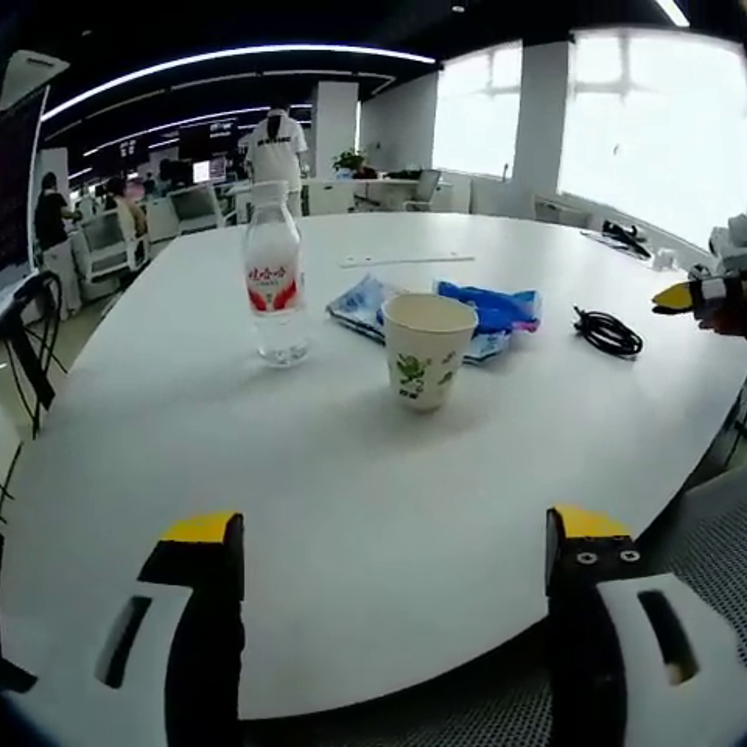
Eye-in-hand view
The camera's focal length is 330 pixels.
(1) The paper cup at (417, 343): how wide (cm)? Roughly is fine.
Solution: 6
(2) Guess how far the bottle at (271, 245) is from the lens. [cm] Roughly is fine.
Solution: 24
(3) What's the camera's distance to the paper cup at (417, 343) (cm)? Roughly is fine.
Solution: 23
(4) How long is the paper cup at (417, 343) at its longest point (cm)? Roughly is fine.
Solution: 10
